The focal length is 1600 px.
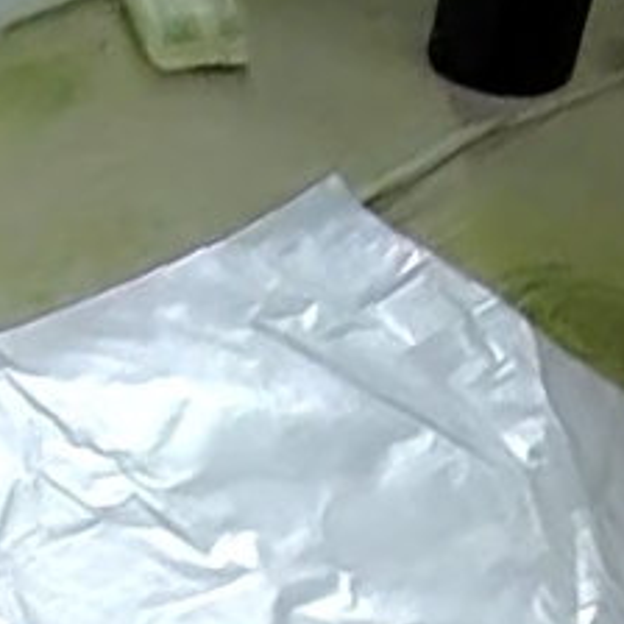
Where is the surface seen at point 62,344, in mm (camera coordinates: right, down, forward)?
(-78, 10, 499)

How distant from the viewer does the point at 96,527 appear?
44.3 cm

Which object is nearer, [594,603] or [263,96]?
[594,603]

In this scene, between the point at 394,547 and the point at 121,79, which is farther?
the point at 121,79

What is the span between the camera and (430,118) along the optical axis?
0.672m

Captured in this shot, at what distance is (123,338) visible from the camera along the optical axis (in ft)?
1.661

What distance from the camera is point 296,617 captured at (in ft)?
1.395

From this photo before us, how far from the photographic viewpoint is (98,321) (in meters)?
0.509

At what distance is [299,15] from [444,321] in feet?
0.850

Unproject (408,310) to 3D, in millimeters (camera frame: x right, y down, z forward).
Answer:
(32, 0, 542)

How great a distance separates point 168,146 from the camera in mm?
643

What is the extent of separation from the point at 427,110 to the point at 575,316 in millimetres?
136

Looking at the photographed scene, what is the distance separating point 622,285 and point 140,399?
7.83 inches

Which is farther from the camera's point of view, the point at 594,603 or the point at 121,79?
the point at 121,79

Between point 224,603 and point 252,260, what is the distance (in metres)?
0.158

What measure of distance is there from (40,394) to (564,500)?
158mm

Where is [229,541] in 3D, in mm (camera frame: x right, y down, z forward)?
(-23, 64, 446)

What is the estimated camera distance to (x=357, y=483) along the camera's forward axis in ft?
1.541

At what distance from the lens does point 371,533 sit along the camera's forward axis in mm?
454

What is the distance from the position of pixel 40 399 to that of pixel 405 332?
12.4 centimetres

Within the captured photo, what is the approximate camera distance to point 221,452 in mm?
478
